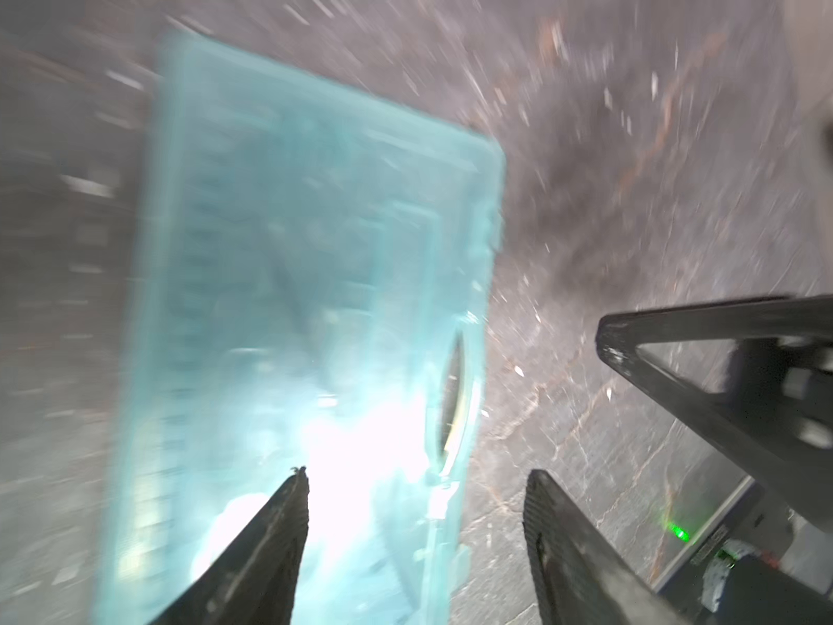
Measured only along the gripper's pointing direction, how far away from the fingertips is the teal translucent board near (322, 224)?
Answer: 4.0 in.
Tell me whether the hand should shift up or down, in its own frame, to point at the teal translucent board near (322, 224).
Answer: Up.
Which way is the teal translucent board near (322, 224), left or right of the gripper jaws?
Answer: Left.
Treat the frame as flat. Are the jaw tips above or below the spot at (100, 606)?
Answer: Above.
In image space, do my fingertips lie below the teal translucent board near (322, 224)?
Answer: Yes.
